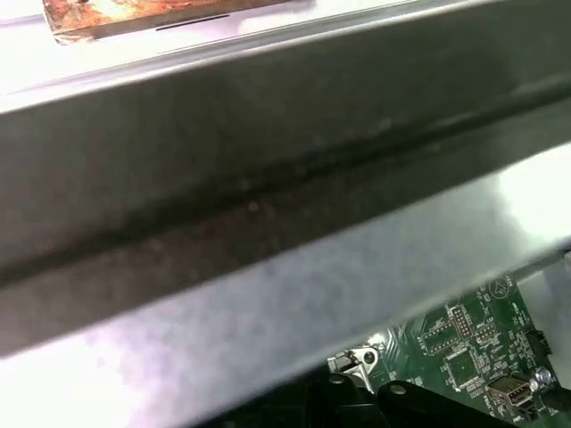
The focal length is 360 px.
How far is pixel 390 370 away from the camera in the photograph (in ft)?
0.563

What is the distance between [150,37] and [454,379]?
0.248 metres

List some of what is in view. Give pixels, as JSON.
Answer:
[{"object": "grey case wall", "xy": [267, 178]}]

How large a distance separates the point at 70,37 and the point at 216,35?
7.8cm

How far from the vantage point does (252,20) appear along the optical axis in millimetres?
217

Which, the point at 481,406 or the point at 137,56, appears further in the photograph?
the point at 137,56

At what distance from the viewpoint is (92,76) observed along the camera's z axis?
191 mm

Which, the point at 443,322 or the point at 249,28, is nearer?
the point at 443,322

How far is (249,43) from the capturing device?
214mm

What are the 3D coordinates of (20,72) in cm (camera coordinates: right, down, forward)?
(-13.8, -7.6, 18.4)

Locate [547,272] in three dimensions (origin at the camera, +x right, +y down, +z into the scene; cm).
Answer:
(16.3, 3.4, 21.7)

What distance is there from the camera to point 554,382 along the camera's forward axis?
0.616 feet

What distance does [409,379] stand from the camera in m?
0.173

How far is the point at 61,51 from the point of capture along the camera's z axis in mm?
190

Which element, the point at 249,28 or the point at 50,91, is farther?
the point at 249,28

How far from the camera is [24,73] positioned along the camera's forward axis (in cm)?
18.4

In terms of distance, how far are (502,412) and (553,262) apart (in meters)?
0.099

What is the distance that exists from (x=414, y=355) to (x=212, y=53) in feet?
0.657
